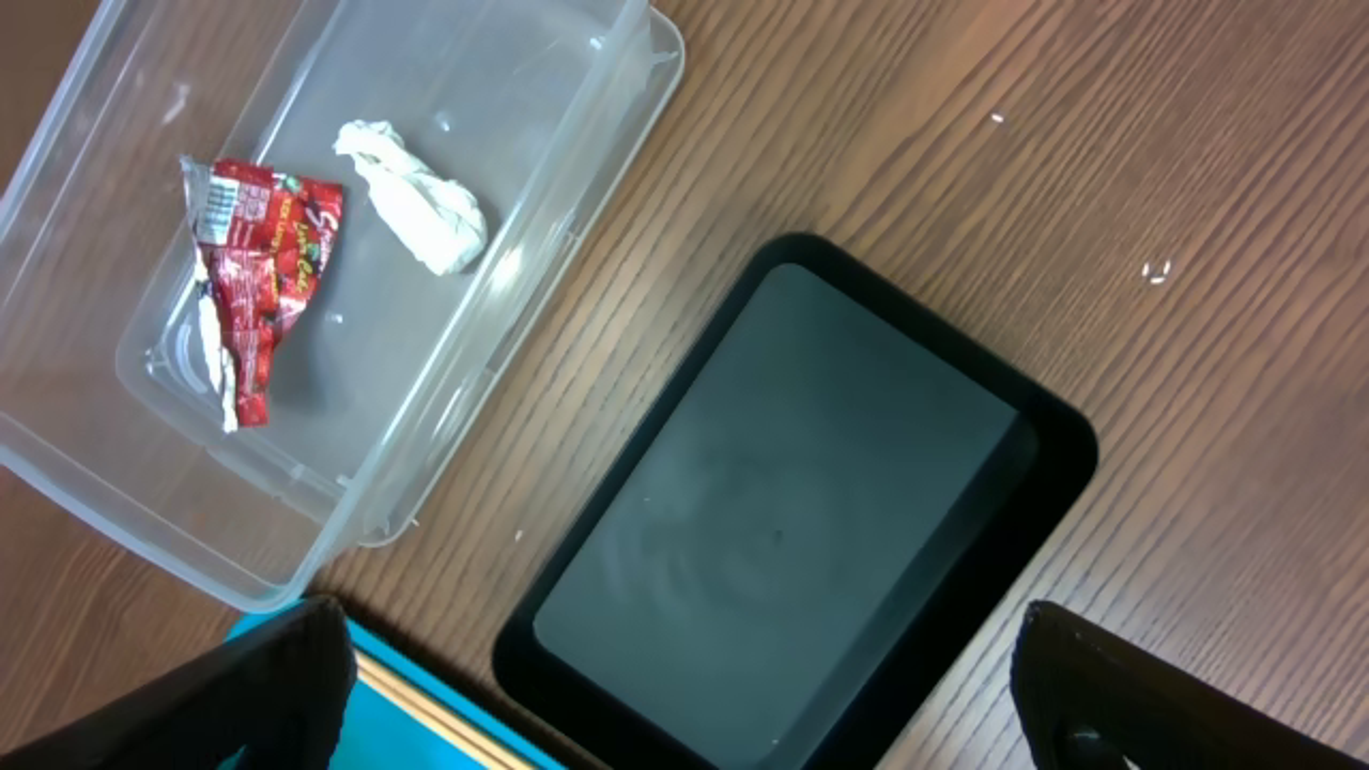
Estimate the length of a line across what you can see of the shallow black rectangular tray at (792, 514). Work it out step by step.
Physical size ≈ 20.5 cm
Edge pixels: (629, 442), (953, 662)
Size in pixels = √((953 - 629)² + (662 - 442)²) = 392 px
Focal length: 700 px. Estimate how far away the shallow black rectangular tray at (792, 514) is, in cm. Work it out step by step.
Distance from the camera = focal length × physical size / size in pixels = 700 × 20.5 / 392 = 36.6 cm
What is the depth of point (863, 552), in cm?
36.3
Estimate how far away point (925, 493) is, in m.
0.36
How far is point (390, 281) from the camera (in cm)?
37.4
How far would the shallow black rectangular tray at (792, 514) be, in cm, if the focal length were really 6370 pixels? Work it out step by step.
Distance from the camera = focal length × physical size / size in pixels = 6370 × 20.5 / 392 = 333.1 cm
